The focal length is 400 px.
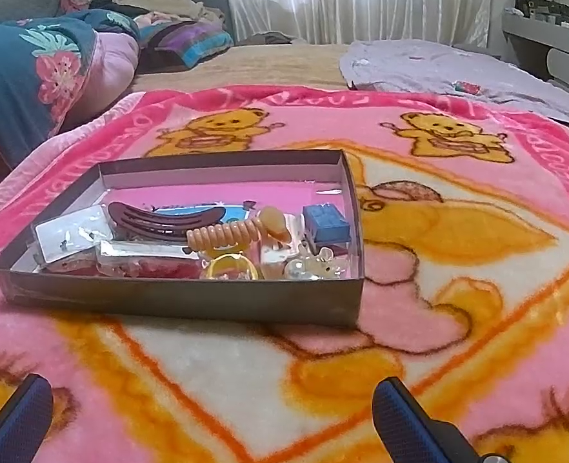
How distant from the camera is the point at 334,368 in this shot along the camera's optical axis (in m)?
0.23

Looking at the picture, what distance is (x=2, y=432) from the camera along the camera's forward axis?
0.214ft

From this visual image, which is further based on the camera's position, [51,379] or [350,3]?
[350,3]

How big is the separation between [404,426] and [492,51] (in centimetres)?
315.0

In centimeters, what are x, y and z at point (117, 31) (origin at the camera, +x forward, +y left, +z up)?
(105.0, 48.8, 64.5)

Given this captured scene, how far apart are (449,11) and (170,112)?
2534mm

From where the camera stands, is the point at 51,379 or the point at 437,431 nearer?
the point at 437,431

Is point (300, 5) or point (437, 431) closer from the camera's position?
point (437, 431)

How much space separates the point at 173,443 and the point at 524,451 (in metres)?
0.20

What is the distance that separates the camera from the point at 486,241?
33.8cm

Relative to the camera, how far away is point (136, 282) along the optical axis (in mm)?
250

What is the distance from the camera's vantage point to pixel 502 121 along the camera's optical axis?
651 mm

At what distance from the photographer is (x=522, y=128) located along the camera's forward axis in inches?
24.42

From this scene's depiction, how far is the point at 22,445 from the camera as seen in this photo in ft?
0.24

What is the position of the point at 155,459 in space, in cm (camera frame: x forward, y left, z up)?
(17.0, 6.2, -11.6)

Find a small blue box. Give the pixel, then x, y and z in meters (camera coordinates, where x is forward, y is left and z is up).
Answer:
(326, 225), at (0.311, -0.033, 0.005)

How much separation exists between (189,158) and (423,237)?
0.27m

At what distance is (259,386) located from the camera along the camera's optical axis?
0.22 m
